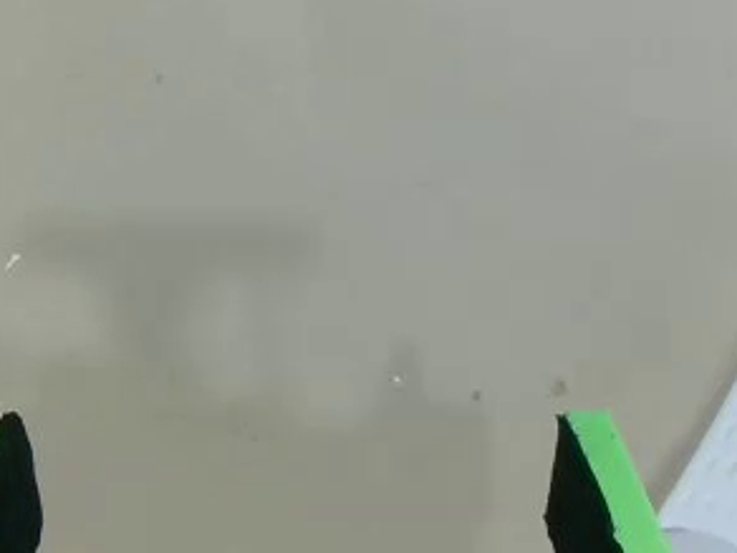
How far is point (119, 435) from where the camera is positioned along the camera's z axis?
240 millimetres

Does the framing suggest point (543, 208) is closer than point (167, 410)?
No

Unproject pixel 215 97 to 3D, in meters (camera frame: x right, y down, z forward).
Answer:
(-0.042, -0.050, 0.248)

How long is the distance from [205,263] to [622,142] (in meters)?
0.134

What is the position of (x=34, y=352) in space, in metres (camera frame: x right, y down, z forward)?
(-0.089, 0.022, 0.235)

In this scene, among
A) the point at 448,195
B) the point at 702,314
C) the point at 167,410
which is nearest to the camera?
the point at 167,410

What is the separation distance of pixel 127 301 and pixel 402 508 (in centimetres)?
9.7

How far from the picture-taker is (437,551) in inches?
10.25

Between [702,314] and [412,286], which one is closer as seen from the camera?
[412,286]

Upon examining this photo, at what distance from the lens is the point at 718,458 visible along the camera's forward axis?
0.869ft

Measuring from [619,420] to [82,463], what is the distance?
6.27 inches

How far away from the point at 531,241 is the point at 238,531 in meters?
0.119

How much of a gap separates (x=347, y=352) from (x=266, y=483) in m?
0.043

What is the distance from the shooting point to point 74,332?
23.7 centimetres

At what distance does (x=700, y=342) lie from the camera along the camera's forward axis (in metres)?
0.283

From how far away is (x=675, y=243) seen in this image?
28.3cm

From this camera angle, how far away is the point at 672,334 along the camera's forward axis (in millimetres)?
281

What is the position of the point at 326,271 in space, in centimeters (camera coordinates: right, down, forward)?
(-1.2, -0.1, 25.5)

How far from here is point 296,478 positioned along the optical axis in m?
0.251

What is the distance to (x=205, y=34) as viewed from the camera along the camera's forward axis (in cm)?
24.8

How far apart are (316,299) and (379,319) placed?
0.019 metres

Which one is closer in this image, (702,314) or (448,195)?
(448,195)

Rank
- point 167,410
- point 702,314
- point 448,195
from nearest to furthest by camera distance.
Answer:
point 167,410 → point 448,195 → point 702,314
